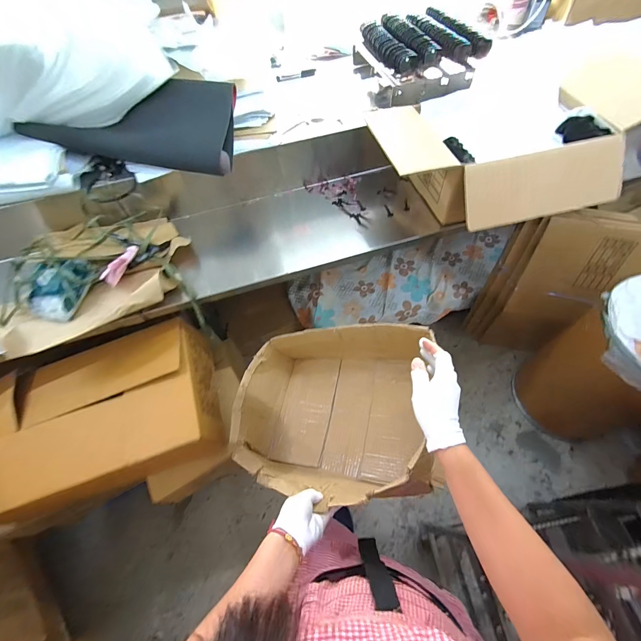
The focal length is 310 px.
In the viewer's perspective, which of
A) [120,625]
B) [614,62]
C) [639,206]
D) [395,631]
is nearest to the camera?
[395,631]

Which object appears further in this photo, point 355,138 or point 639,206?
point 639,206

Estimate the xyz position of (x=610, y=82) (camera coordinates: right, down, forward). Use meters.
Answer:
(0.775, -0.635, 0.805)

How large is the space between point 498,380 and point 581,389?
0.949ft

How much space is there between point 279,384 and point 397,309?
72.0 cm

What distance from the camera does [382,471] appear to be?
1.974 feet

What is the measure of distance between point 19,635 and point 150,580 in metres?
0.476

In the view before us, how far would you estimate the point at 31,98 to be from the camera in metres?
0.694

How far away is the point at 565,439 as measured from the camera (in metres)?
1.263

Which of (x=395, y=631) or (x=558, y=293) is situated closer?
(x=395, y=631)

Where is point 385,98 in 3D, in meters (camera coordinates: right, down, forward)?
(0.214, -0.731, 1.006)

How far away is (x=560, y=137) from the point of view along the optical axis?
791 millimetres

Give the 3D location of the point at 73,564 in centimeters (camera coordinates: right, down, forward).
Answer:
(-87.2, 86.4, 109.8)

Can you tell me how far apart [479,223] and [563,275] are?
0.659 metres

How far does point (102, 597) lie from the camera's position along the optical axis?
42.10 inches

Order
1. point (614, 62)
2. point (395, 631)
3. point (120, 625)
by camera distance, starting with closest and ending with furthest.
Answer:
point (395, 631) → point (614, 62) → point (120, 625)

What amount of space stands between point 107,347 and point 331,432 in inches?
23.50

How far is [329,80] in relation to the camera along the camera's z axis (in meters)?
0.992

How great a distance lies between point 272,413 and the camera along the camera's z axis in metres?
0.762

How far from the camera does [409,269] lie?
1432mm

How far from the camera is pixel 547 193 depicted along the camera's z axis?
72.5cm

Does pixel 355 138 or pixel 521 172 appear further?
pixel 355 138

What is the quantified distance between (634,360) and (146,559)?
1651 millimetres
